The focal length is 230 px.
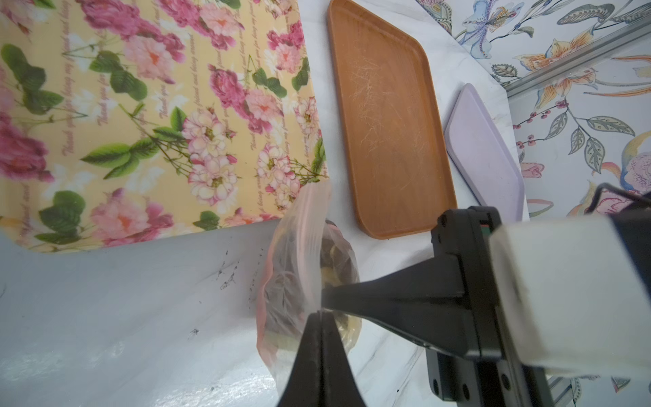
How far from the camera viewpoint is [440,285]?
0.383 feet

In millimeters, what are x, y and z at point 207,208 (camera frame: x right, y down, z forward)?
(-89, 7, 177)

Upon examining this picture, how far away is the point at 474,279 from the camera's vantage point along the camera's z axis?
117 mm

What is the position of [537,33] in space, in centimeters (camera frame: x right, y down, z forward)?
(53.7, -38.5, 56.8)

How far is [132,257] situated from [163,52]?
0.146 m

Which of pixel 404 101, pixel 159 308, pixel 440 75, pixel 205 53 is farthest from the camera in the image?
pixel 440 75

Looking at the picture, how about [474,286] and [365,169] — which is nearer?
[474,286]

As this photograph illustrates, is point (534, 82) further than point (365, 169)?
Yes

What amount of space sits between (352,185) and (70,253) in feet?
0.737

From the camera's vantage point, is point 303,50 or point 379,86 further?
point 379,86

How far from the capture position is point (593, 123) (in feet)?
1.933

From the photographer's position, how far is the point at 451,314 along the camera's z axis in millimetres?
110

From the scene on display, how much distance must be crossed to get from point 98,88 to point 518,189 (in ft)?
2.549

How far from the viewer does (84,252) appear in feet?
0.453

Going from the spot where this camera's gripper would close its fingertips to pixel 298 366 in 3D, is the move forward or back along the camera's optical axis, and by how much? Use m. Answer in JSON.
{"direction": "back", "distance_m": 0.028}

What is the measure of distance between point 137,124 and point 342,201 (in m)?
0.189

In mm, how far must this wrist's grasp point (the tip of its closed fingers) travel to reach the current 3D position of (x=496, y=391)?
92

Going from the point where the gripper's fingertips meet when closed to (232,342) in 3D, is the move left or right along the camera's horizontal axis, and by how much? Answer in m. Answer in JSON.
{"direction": "left", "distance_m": 0.068}

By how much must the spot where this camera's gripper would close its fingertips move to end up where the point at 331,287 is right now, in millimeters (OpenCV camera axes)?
(5, -1, 39)

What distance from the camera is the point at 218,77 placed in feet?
0.655

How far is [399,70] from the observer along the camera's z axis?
0.367 m

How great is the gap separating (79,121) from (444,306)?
23.7cm

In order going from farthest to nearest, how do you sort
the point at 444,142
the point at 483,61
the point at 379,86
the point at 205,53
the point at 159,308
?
the point at 483,61 → the point at 444,142 → the point at 379,86 → the point at 205,53 → the point at 159,308

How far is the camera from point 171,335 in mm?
154

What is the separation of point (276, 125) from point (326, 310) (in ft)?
0.536

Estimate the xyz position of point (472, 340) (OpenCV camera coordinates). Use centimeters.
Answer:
(6.9, 6.1, 10.5)

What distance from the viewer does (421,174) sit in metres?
0.349
